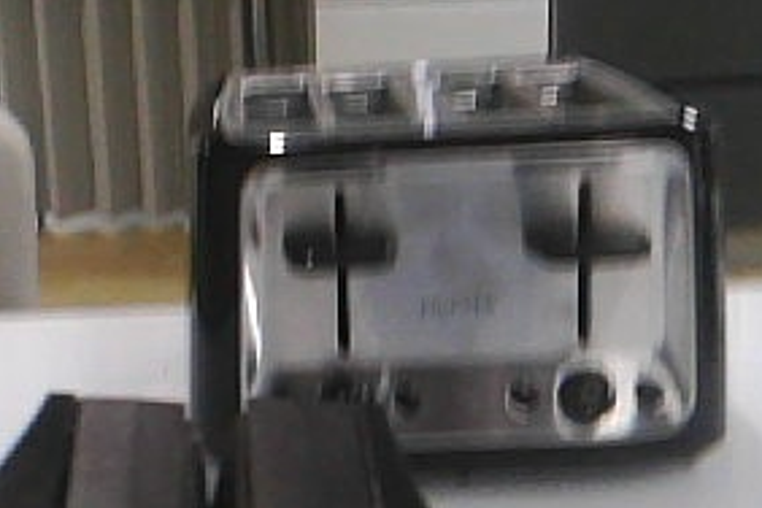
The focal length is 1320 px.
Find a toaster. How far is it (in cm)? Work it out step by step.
Pixel: (468, 247)
Edge pixels: (193, 259), (720, 259)
Size in pixels = 720 - 193 = 527 px
Real size ≈ 25.0 cm
Distance from the camera = focal length * real size / size in pixels = 1320 * 25.0 / 527 = 62.6 cm
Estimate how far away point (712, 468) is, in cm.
66.1
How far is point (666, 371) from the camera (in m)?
0.637
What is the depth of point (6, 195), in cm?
172.2
